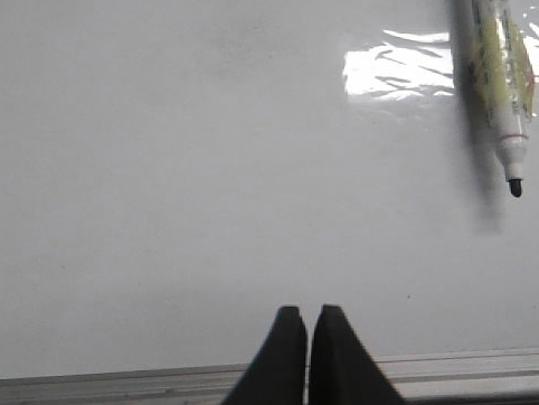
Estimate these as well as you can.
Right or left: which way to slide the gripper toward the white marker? Right
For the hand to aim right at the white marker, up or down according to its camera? Up
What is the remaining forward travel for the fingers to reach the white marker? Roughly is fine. About 15 centimeters
